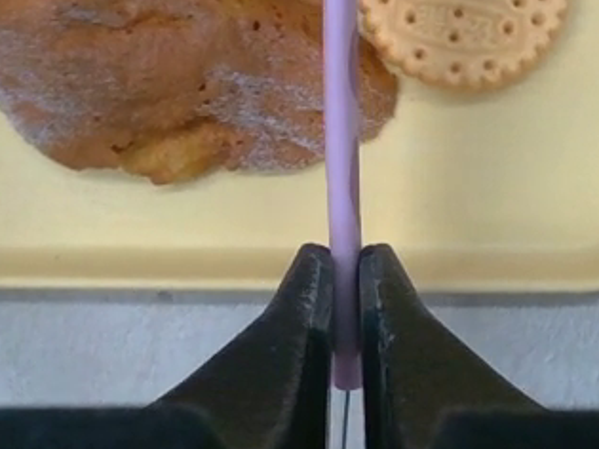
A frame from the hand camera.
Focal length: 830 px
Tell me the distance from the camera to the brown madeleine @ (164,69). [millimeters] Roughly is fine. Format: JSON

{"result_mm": 180}

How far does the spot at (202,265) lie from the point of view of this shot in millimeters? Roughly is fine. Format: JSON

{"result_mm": 201}

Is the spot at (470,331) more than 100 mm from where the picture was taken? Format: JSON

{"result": true}

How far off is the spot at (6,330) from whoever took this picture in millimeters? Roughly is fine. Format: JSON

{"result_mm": 212}

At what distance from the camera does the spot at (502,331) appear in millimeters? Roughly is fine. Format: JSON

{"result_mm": 198}

